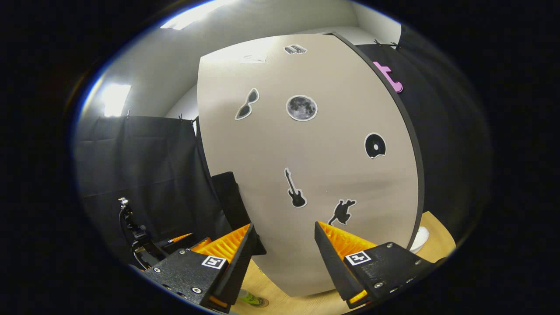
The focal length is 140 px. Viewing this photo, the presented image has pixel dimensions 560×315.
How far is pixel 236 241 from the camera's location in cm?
9.6

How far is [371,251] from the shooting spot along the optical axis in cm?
6.1

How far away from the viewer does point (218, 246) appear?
0.270ft

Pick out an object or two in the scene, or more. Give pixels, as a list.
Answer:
- door [306, 175]
